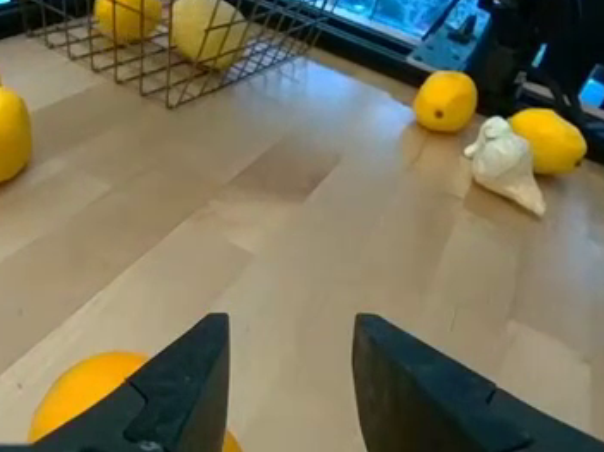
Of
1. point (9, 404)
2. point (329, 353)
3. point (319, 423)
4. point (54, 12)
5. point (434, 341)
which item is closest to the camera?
point (9, 404)

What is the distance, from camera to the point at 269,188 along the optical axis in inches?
14.62

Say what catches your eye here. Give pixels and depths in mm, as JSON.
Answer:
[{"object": "orange", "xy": [74, 389], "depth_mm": 159}]

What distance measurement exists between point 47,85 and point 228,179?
0.161m

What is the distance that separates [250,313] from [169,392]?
20.7 cm

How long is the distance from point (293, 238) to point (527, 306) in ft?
0.477

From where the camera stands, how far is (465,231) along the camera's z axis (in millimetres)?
398

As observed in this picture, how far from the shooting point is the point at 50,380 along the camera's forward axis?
21.1cm

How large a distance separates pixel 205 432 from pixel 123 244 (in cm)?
22.3

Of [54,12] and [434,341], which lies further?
[54,12]

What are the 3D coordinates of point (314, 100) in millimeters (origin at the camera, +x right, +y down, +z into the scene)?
(9, -111, 503)

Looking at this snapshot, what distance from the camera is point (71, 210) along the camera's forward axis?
11.65 inches

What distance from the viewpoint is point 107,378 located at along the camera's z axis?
0.162 meters

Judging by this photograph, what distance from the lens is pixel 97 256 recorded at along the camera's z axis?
273mm

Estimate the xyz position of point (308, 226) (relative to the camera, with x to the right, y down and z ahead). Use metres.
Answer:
(0.003, 0.000, 0.350)

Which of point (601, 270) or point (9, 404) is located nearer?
point (9, 404)

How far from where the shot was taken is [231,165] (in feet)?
1.245

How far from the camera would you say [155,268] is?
0.280 m
